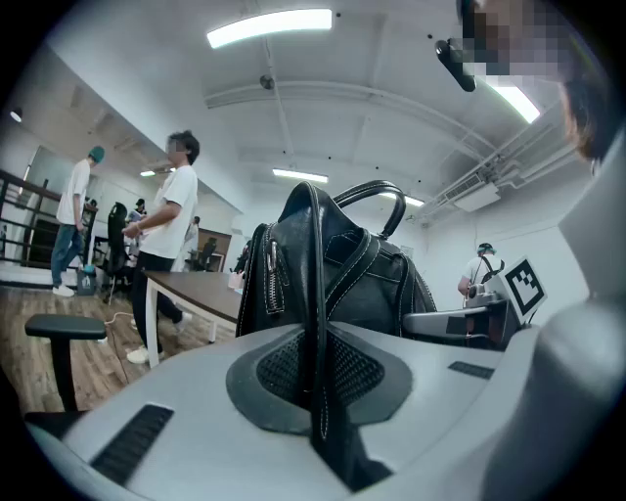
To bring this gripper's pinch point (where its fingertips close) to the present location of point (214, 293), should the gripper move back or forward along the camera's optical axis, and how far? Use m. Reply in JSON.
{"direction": "forward", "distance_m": 0.625}

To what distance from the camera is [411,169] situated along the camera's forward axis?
263.8 centimetres

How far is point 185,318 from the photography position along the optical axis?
4.703 feet

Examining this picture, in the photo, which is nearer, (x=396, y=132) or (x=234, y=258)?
(x=396, y=132)

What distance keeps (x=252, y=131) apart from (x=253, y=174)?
5.064ft

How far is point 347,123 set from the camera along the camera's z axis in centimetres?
208.9

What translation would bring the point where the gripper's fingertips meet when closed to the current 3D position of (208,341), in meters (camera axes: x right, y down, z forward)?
(-1.127, 0.929, 1.112)

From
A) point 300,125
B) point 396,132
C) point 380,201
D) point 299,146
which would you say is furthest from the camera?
point 380,201

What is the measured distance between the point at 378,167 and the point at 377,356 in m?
3.704

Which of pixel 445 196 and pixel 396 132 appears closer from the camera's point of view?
pixel 396 132

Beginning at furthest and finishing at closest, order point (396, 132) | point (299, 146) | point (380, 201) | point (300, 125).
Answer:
point (380, 201) → point (299, 146) → point (300, 125) → point (396, 132)

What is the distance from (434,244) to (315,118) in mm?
4470

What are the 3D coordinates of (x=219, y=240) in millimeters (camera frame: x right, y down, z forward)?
(-2975, -300, 4182)

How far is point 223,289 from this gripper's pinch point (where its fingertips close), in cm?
98.7

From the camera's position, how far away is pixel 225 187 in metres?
3.289

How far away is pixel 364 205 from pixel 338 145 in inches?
84.15

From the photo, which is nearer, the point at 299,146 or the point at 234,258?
the point at 299,146

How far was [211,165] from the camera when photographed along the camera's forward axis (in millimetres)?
2631

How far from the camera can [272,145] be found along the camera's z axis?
2.919 m

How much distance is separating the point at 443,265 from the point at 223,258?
21.075ft

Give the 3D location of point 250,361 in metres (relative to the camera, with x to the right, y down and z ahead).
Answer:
(-0.037, 0.066, 0.071)

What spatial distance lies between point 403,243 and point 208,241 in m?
5.491

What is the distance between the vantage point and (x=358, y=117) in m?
1.915

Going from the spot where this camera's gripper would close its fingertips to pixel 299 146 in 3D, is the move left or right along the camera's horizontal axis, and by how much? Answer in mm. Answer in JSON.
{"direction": "left", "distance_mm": 325}

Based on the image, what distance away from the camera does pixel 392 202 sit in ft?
12.363

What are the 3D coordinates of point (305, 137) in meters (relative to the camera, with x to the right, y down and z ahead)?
(-0.174, -2.293, 2.586)

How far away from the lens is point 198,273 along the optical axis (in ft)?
3.454
